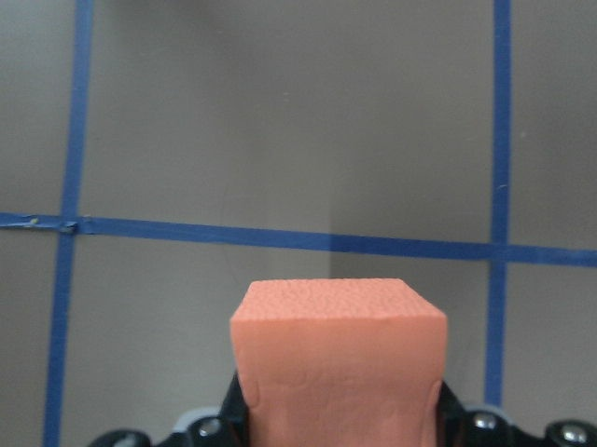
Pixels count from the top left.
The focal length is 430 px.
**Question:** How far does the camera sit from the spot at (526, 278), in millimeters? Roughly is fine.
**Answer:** 238 mm.

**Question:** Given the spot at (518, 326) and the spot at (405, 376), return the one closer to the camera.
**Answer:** The spot at (405, 376).

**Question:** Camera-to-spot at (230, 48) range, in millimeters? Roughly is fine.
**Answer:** 249 mm.

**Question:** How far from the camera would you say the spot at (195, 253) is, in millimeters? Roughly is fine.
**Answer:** 244 mm.

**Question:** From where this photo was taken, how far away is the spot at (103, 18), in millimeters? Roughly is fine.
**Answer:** 252 mm.

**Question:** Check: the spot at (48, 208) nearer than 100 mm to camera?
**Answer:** No.

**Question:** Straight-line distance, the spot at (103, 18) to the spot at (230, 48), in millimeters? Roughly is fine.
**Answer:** 78 mm.

